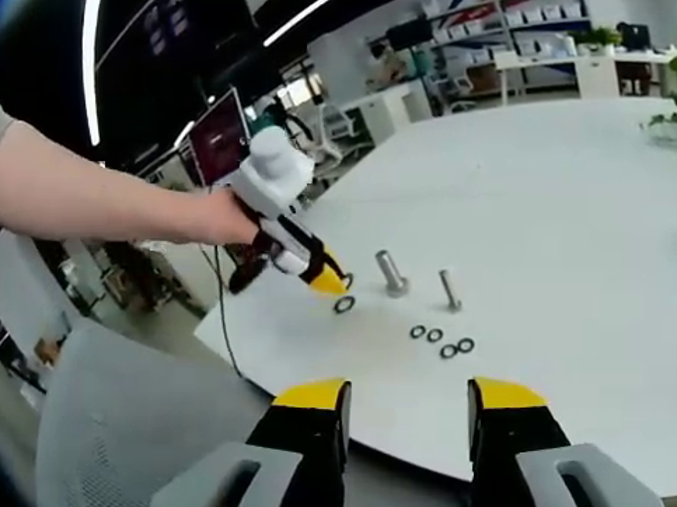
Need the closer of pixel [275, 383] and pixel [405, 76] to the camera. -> Pixel [275, 383].
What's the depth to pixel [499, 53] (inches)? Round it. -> 80 inches.
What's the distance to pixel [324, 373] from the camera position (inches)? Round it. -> 14 inches.
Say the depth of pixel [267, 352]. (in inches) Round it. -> 17 inches.
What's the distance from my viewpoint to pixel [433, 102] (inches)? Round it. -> 144 inches.
